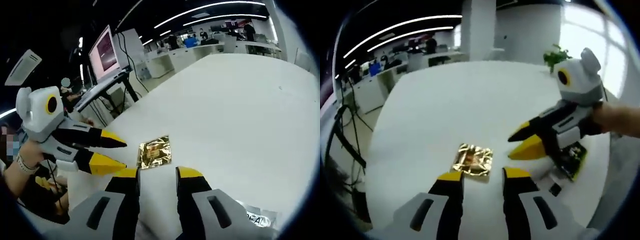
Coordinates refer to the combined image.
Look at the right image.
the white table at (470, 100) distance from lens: 32.8 cm
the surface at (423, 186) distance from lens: 12.5 cm
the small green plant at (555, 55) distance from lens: 68.2 cm
